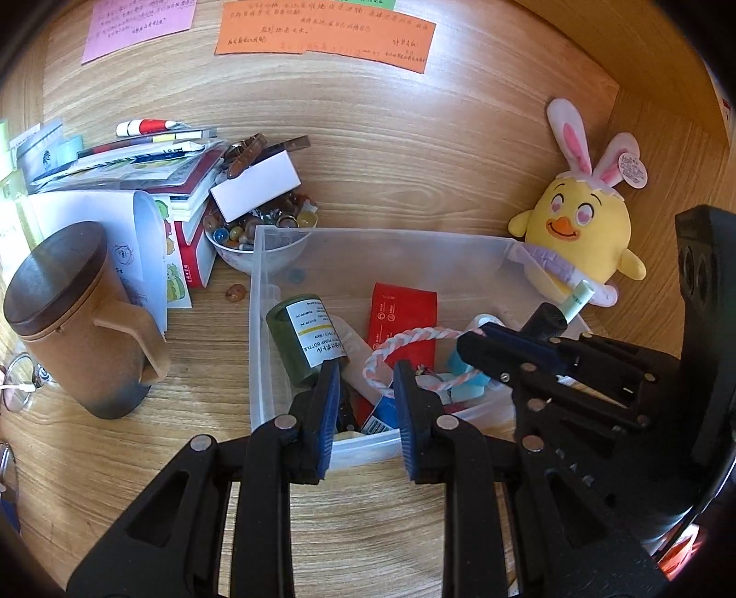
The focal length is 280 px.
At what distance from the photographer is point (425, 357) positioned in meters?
0.214

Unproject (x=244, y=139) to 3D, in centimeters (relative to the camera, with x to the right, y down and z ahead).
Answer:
(-12.6, -16.2, 23.6)

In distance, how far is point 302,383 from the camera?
165 mm

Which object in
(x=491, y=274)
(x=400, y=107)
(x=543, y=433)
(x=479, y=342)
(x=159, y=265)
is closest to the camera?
(x=543, y=433)

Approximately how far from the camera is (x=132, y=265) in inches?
5.43

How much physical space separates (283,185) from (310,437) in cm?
20.1

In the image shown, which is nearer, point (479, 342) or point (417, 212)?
point (479, 342)

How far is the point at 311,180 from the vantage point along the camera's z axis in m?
0.287

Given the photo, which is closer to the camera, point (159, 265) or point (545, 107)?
point (159, 265)

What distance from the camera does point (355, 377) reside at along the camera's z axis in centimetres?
19.1

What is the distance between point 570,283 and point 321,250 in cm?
26.6

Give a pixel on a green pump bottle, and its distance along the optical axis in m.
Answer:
(303,335), 0.167 m

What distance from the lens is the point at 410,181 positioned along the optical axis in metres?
0.313

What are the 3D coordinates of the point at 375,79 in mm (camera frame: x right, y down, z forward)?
(7, -218, 221)

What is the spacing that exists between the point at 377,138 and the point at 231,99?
160 millimetres

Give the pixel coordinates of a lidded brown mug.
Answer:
[77,317]

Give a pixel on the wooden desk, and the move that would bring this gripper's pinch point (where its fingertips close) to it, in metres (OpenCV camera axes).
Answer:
(368, 152), offset (0.000, -0.192, 0.148)

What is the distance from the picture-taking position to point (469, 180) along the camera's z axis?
324 mm

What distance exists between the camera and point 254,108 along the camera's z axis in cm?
21.7

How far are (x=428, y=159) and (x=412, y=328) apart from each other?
0.201 metres
